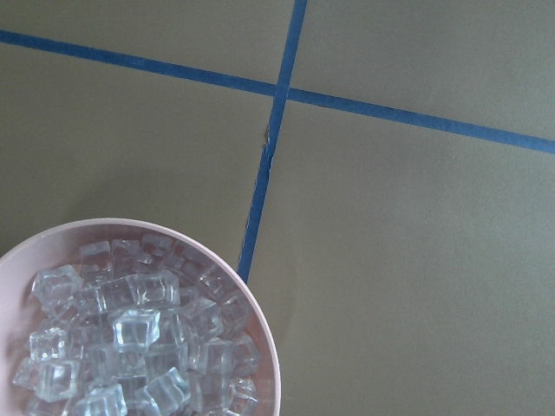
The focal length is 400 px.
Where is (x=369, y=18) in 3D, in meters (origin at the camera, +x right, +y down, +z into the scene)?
(0.074, -0.154, 0.327)

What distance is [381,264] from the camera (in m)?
0.329

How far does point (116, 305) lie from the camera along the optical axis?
0.907ft

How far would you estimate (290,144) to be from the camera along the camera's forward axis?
0.330m

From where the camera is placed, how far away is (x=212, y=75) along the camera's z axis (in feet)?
1.086

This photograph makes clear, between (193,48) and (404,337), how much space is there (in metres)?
0.295

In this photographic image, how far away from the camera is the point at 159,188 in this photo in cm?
33.4

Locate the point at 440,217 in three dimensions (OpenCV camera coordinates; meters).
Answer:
(0.132, 0.009, 0.328)

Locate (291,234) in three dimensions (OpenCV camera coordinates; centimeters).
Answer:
(1.1, 2.3, 33.1)

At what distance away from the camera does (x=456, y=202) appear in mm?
327

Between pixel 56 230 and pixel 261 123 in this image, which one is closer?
pixel 56 230

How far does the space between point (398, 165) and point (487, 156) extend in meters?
0.072

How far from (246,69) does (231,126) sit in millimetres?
49

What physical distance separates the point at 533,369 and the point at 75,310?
0.360 m

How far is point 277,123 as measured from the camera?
1.083 ft

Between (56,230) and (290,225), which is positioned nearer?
(56,230)

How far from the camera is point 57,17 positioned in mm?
334

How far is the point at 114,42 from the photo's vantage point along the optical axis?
333 mm

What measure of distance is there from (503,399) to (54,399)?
1.129 ft

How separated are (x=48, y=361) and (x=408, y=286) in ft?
0.897
